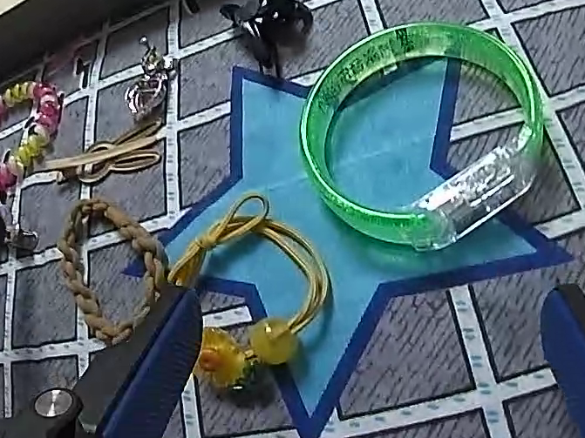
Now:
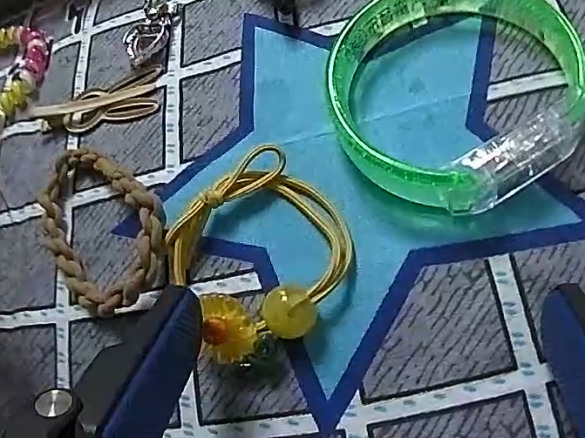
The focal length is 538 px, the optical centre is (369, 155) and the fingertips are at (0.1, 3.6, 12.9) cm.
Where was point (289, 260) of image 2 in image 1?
[275, 294]
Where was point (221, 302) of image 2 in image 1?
[214, 335]
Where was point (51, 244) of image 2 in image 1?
[70, 284]
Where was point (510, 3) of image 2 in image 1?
[471, 47]
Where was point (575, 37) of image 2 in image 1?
[532, 76]
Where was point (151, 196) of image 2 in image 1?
[153, 241]
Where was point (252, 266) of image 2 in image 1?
[243, 300]
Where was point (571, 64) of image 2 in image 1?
[526, 104]
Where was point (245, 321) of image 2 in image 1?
[235, 350]
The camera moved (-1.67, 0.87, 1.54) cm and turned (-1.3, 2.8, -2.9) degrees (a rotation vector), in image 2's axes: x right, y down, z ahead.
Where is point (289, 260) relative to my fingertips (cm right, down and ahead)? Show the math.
In image 1: (275, 294)
Lens distortion: small
With the camera's turn undone = (275, 294) rotated by (1.3, -2.8, 2.9) degrees = (242, 277)
Shift in x = 242 − 289 = -47 px
Pixels from centre = 242 − 369 = -127 px
Depth = (focal length × move right − pixels from centre × move ahead) ÷ shift = (538 × (-1.67) − (-127) × 1.54) ÷ (-47) = (-898.46 − (-195.58)) ÷ (-47) = -702.88 ÷ (-47) = 15.0 cm
Right of the camera = (x − centre x) × depth ÷ focal length = (289 − 369) × 15.0 ÷ 538 = -2.2 cm
Down from the camera = (y − centre y) × depth ÷ focal length = (260 − 155) × 15.0 ÷ 538 = 2.9 cm
Offset = (right, down, depth) − fingertips = (-2.2, 2.9, 15.0) − (0.1, 3.6, 12.9) = (-2.3, -0.7, 2.1) cm
Would the fingertips close on that exact spot? no
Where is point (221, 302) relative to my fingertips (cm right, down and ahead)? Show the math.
In image 1: (214, 335)
Lens distortion: too large to triangulate
Depth ≈ 12.2 cm
Right of the camera ≈ -3.5 cm
Down from the camera ≈ 3.5 cm
Offset = (right, down, depth) − fingertips = (-3.5, 3.5, 12.2) − (0.1, 3.6, 12.9) = (-3.6, -0.1, -0.7) cm
Would the fingertips close on that exact spot? maybe
